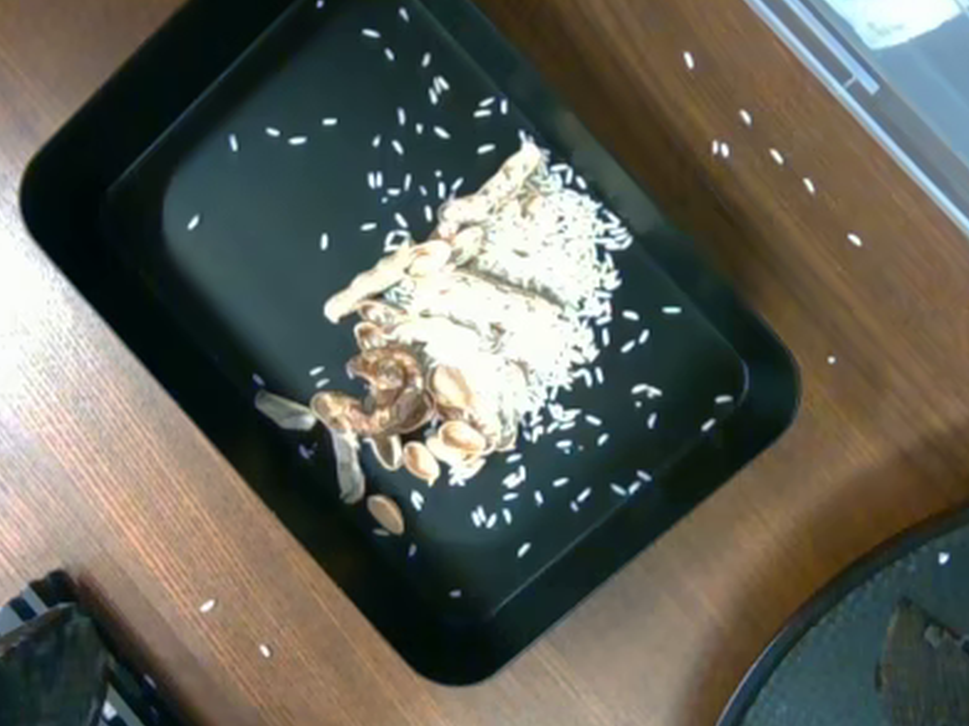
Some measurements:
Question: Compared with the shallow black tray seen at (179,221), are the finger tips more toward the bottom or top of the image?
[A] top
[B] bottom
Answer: [B] bottom

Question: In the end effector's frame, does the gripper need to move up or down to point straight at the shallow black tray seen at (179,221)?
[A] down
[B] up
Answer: [A] down

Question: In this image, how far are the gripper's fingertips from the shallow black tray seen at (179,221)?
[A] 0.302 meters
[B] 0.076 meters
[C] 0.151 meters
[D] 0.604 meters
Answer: [A] 0.302 meters

